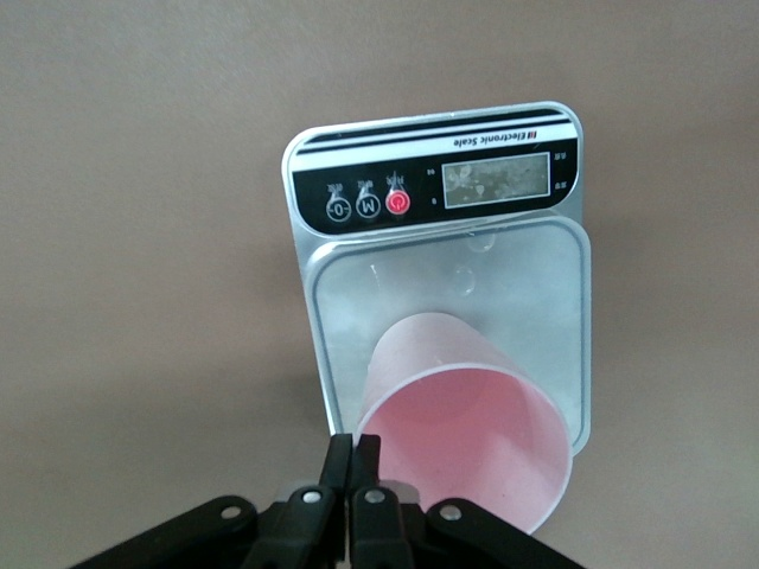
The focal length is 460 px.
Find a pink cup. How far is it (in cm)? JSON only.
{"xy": [465, 426], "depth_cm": 22.2}
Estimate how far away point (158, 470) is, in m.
0.285
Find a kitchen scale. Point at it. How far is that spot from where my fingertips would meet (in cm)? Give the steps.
Where the fingertips would meet: at (354, 463), depth ≈ 16.4 cm
Kitchen scale: at (448, 212), depth ≈ 23.2 cm
Forward = object depth - fingertip depth = 23.2 - 16.4 = 6.8 cm
Right of the fingertips ≈ 4.3 cm
Down from the fingertips ≈ -10.1 cm
Distance = sqrt(forward^2 + right^2 + down^2) = sqrt(6.8^2 + 4.3^2 + (-10.1)^2) = 12.9 cm
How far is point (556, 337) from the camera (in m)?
0.245
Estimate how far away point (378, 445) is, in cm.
15.3
